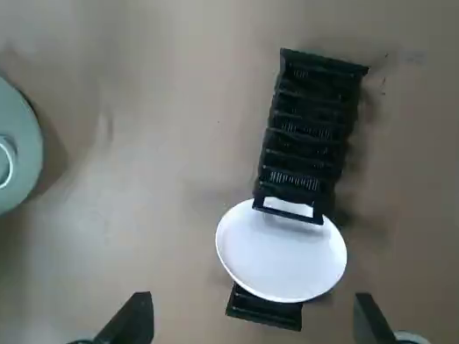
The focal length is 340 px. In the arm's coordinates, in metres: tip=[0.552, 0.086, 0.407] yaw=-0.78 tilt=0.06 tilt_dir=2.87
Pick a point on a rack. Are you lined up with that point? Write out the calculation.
Rack: at (312, 132)
Spot straight below the gripper: (281, 179)
Gap right in the picture ≈ 0.045 m
Gap up in the picture ≈ 0.068 m
Picture right, in the arm's axes = (cos(yaw), sin(yaw)) = (cos(-0.78), sin(-0.78)) = (0.711, -0.703)
Picture up, in the arm's axes = (-sin(yaw), cos(yaw)) = (0.703, 0.711)
Move = gap right × picture right + gap up × picture up = 0.045 × (0.711, -0.703) + 0.068 × (0.703, 0.711) = (0.080, 0.017) m
Target = tip + move = (0.552, 0.086) + (0.080, 0.017) = (0.632, 0.103) m
Distance to move = √(0.080² + 0.017²) = 0.082 m
Lined up (within 0.02 m)? 0.082 ≥ 0.02, so no
